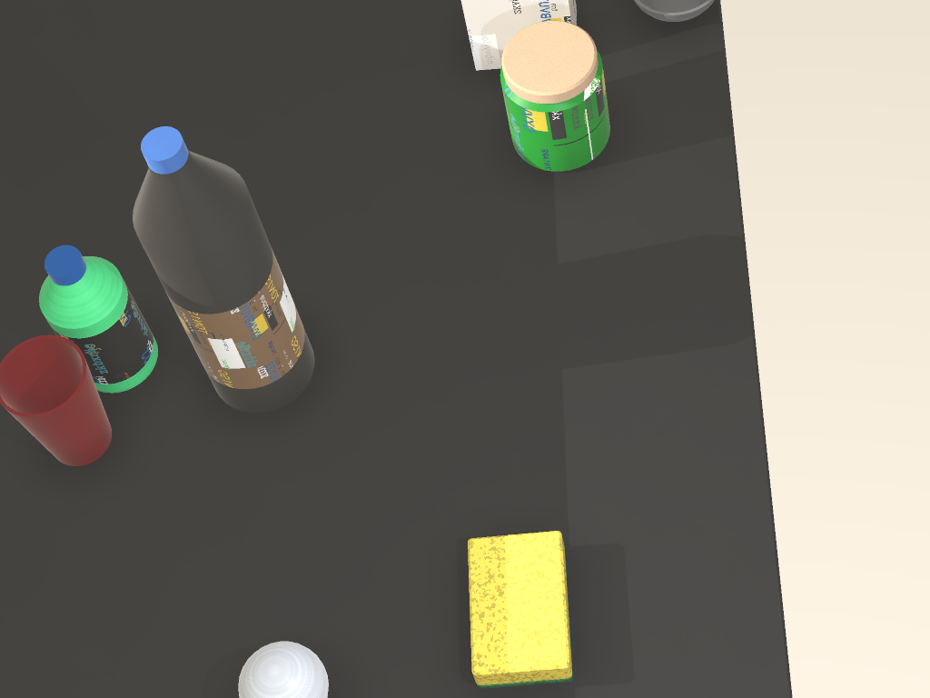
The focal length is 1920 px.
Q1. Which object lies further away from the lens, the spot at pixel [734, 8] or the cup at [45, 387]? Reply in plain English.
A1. When the spot at pixel [734, 8] and the cup at [45, 387] are compared by camera distance, the farther is the spot at pixel [734, 8].

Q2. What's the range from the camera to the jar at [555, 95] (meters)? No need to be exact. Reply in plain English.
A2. From where the picture was taken, the jar at [555, 95] is about 1.6 m away.

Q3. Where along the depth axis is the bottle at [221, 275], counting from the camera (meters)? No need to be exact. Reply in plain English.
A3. The scene depth at the bottle at [221, 275] is 1.4 m.

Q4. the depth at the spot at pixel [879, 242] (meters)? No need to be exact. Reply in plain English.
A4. Measured from the camera, the spot at pixel [879, 242] is 2.5 m away.

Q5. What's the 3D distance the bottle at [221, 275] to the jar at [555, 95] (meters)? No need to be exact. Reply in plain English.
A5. From the bottle at [221, 275] to the jar at [555, 95] it is 0.3 m.

